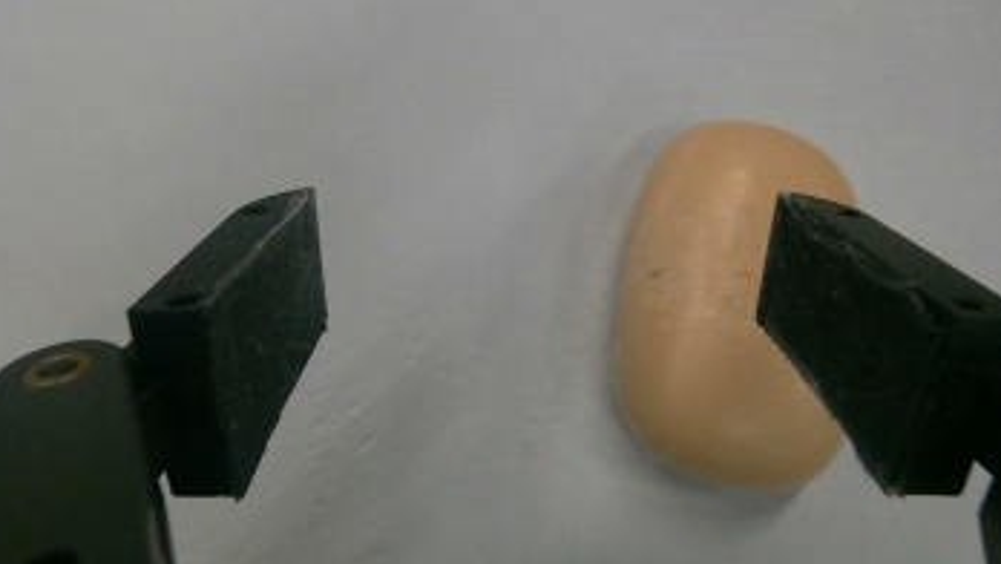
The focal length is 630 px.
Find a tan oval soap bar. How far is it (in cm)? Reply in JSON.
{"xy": [726, 412], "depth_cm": 13.6}
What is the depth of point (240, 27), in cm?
19.3
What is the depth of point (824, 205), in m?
0.10
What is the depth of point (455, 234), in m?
0.17
